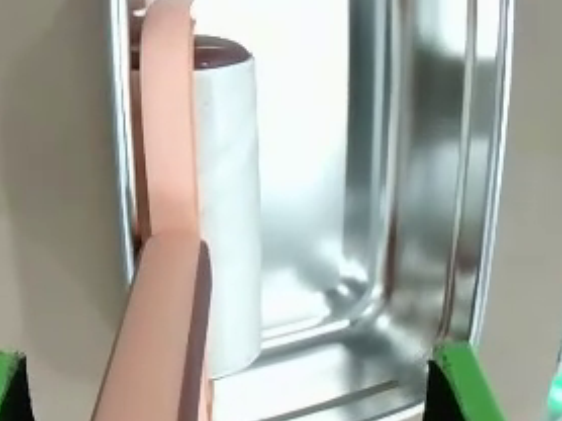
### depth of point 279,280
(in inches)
around 11.2 inches

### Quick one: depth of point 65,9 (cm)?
around 21.5 centimeters

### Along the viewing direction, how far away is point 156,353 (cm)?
around 13.6 centimeters

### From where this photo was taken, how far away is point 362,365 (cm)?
around 27.9 centimeters

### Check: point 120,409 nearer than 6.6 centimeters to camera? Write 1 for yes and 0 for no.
0

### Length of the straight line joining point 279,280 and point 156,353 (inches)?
around 5.9 inches

